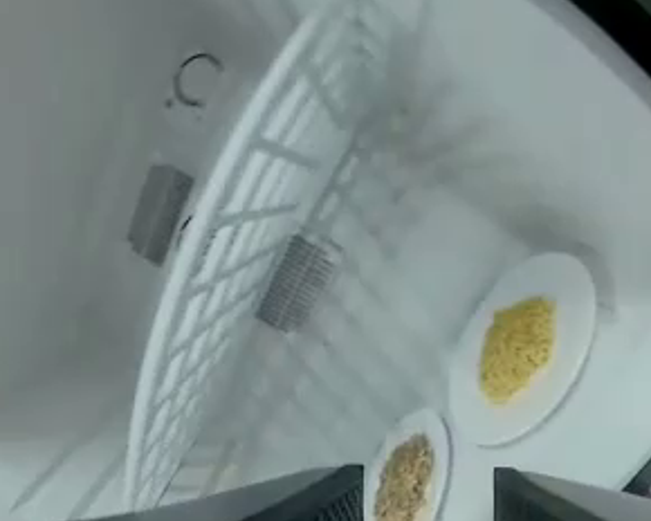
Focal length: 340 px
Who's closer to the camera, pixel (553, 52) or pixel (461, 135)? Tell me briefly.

Of pixel (553, 52) and pixel (461, 135), the camera is closer to pixel (553, 52).

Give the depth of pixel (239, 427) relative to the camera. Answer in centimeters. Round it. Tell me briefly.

The distance between the lens and pixel (239, 427) is 35cm.

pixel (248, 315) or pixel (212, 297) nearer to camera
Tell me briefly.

Out of pixel (248, 315) and pixel (212, 297), closest to the camera is pixel (212, 297).

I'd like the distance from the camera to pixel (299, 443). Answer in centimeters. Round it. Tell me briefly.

Measured from the camera, pixel (299, 443) is 35cm away.

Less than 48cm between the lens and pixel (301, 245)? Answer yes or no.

Yes

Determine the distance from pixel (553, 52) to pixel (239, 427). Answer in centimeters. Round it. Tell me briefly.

Between pixel (553, 52) and pixel (239, 427), the distance is 40cm.

